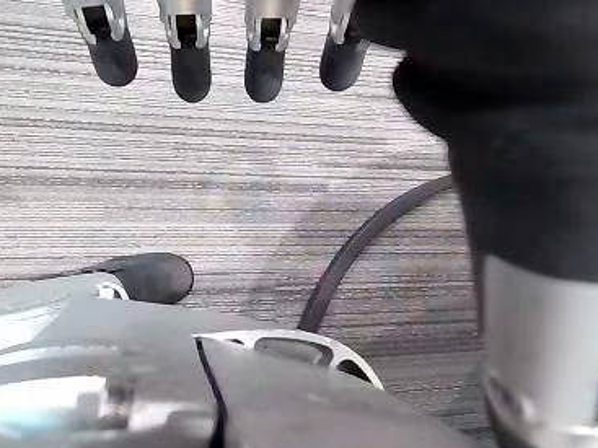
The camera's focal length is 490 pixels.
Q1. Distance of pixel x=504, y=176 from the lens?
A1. 6.6 cm.

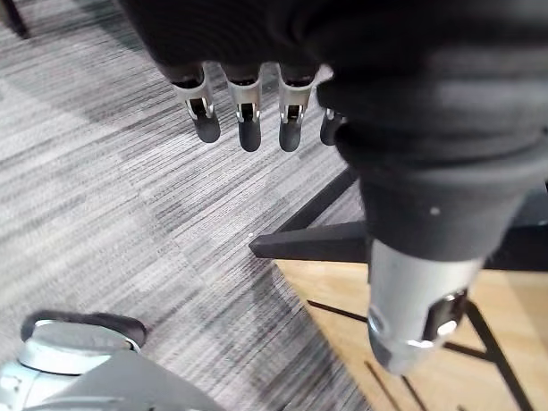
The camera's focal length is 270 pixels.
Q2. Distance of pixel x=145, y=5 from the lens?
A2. 7.1 cm.

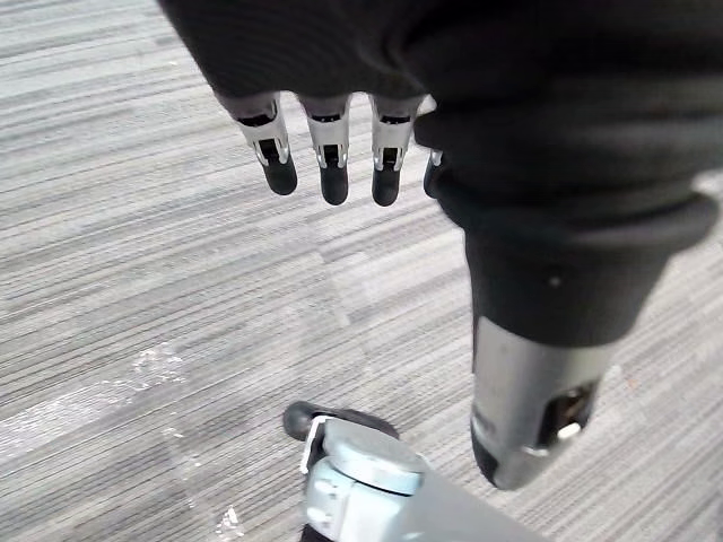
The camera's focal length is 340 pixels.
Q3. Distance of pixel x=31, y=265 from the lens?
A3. 50.0 cm.

